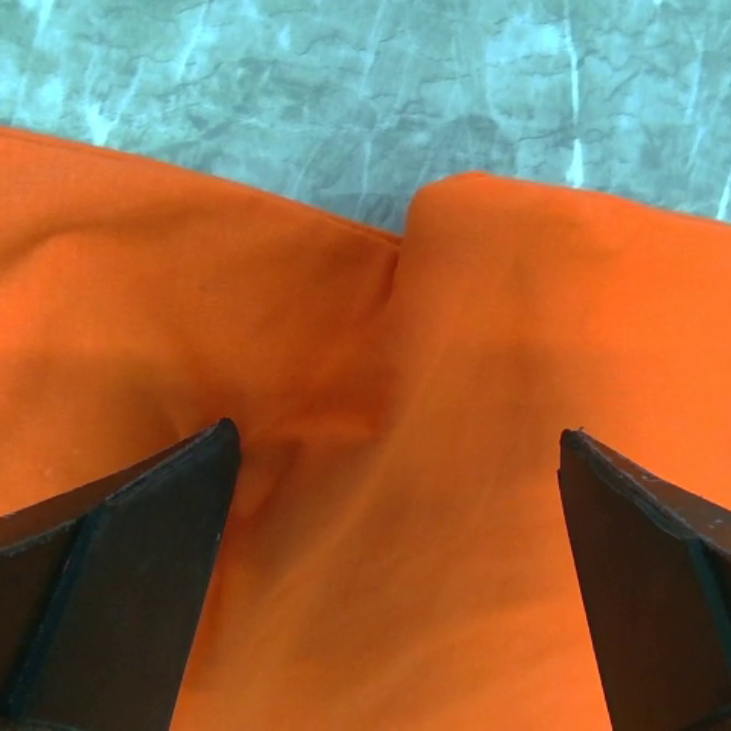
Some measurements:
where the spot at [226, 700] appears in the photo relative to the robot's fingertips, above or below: below
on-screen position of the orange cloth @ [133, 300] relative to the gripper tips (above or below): above
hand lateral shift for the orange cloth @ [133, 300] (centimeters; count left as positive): 6.2
